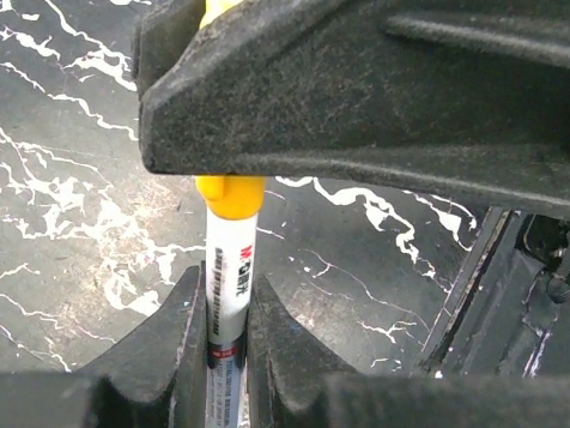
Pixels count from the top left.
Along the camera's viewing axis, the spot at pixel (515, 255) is 42.2 cm out.
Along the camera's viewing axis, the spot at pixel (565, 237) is 43.0 cm out.
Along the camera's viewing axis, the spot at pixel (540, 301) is 41.9 cm out.
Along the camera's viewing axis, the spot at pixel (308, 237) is 38.2 cm out.
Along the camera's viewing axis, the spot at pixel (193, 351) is 8.6 cm out.
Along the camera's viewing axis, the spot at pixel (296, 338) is 9.2 cm out.
